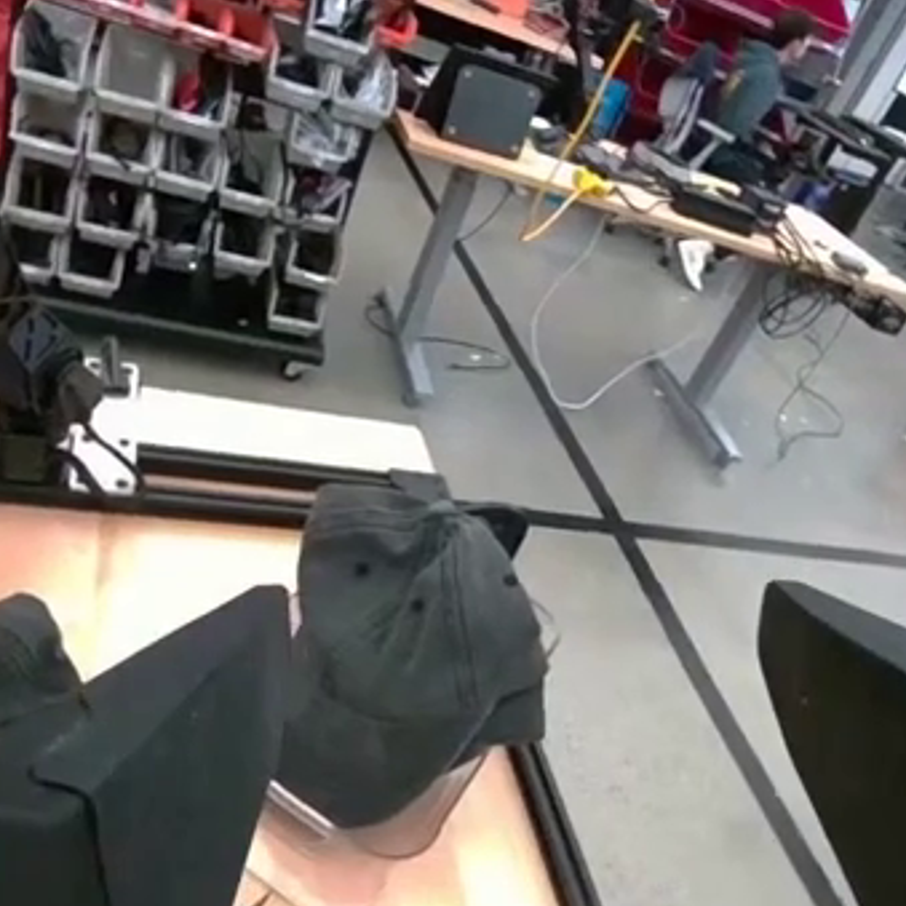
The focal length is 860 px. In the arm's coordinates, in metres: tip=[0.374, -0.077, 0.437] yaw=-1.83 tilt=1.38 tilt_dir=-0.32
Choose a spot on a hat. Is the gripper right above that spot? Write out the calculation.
Hat: at (418, 661)
Where the gripper would land: below the image
Offset right in the image: about 0.072 m
Offset up in the image: about 0.293 m
Image right, in the arm's axes = (cos(yaw), sin(yaw)) = (cos(-1.83), sin(-1.83)) = (-0.256, -0.967)
Image up, in the arm's axes = (-sin(yaw), cos(yaw)) = (0.967, -0.256)
Move = offset right * image right + offset up * image up = 0.072 * (-0.256, -0.967) + 0.293 * (0.967, -0.256) = (0.265, -0.145) m
Goal = tip + move = (0.374, -0.077) + (0.265, -0.145) = (0.639, -0.222) m
Distance to move = sqrt(0.265^2 + (-0.145)^2) = 0.302 m
Lined up (within 0.02 m)? 0.302 >= 0.02, so no
